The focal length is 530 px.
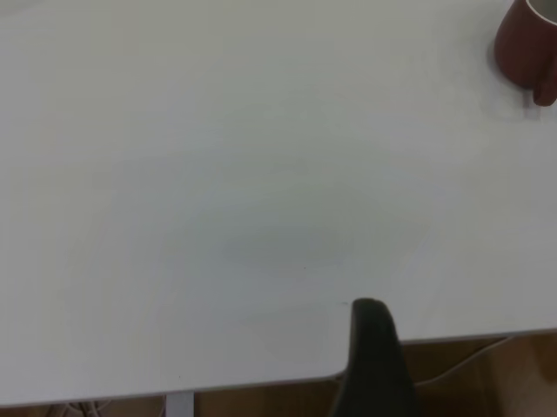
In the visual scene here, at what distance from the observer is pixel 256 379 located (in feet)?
1.480

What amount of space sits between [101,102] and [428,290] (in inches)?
15.34

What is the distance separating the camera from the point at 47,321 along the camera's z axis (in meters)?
0.475

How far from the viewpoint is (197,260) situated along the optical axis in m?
0.497

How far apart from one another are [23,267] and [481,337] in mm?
417

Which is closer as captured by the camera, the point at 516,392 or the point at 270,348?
the point at 270,348

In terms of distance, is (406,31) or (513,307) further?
(406,31)

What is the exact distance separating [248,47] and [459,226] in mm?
305

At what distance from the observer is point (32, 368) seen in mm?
458

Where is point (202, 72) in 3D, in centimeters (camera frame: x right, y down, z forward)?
(-9.1, -15.8, 59.2)

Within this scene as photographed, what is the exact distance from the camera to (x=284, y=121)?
563mm

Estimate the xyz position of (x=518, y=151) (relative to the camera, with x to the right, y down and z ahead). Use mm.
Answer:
(235, -64, 542)

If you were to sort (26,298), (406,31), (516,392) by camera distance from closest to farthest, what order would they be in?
(26,298) → (406,31) → (516,392)

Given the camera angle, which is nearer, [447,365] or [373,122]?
[373,122]

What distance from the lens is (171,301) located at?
0.481m

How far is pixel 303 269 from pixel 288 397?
2.481ft

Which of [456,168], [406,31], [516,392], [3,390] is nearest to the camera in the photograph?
[3,390]

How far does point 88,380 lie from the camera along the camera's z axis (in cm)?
45.3

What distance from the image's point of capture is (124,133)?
55.9 cm

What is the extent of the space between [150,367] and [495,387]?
3.157 ft

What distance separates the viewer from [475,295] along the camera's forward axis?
0.479 metres

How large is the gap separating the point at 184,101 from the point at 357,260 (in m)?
0.254

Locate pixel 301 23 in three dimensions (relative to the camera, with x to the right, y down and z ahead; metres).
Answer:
(0.020, -0.222, 0.620)
